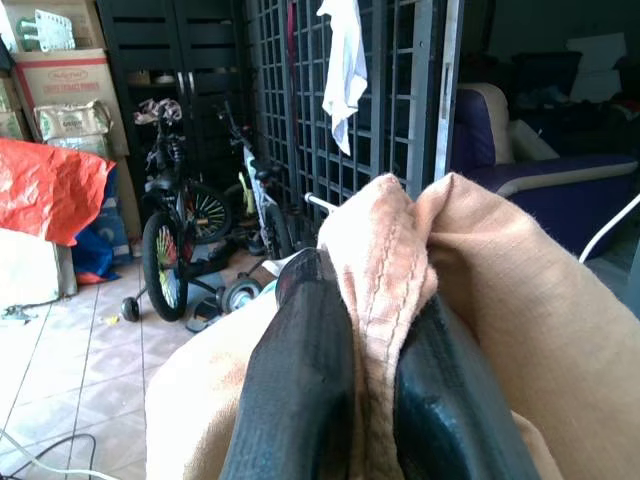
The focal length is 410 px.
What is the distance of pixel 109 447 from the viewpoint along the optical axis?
3.581 ft

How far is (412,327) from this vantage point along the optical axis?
2.56 inches

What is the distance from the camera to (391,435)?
0.209 feet

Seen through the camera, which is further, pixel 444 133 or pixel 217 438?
pixel 444 133

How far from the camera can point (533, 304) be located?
3.22 inches

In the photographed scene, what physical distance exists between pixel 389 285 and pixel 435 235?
24 mm

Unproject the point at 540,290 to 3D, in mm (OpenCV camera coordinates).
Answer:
(43, 11, 81)

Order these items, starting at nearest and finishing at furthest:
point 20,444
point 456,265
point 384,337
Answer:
point 384,337
point 456,265
point 20,444

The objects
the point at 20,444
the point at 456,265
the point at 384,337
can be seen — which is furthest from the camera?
the point at 20,444

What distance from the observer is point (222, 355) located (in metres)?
0.098

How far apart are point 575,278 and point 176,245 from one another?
1685mm

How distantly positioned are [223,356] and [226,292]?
1485mm

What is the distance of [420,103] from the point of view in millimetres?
1241

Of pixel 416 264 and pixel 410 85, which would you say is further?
pixel 410 85

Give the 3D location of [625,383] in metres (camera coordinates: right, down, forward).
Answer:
(0.060, 0.029, 0.082)

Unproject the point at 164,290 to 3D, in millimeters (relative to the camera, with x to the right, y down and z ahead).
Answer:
(-594, 204, 1531)

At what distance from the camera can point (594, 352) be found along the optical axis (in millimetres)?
82

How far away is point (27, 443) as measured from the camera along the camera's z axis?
1121 millimetres

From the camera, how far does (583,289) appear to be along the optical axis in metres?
0.082

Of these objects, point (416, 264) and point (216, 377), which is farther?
point (216, 377)

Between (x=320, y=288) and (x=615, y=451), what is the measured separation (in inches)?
2.72

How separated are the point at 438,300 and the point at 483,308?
0.069 feet

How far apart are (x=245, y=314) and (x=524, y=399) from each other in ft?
0.230
